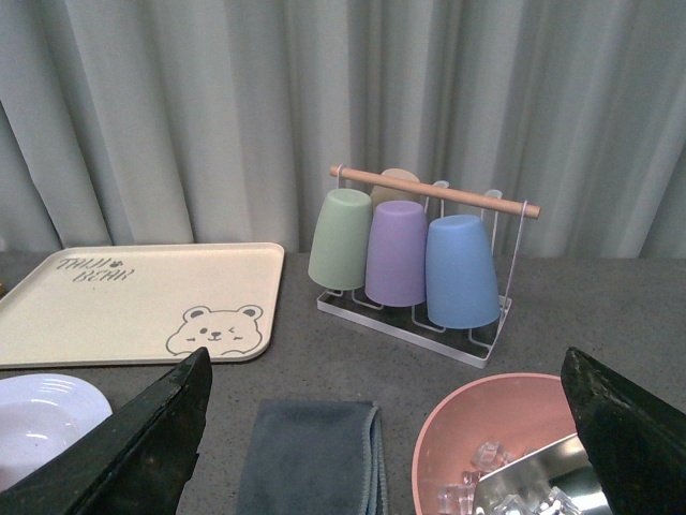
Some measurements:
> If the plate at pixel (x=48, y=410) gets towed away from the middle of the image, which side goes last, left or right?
right
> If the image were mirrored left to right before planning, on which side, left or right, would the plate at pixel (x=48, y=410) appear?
right
